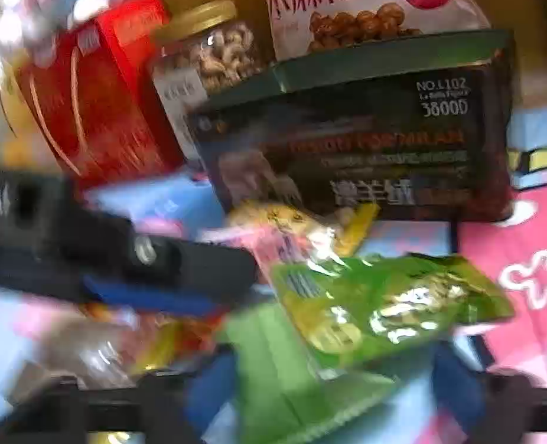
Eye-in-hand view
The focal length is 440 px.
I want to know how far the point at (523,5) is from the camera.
I'd estimate 0.307 m.
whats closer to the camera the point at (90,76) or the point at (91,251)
It looks like the point at (91,251) is nearer.
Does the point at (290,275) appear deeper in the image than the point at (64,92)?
No
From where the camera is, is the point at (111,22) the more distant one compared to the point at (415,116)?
Yes
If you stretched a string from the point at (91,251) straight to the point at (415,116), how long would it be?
I get 0.163 m.
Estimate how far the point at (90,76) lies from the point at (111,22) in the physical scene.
Approximately 0.065 m.
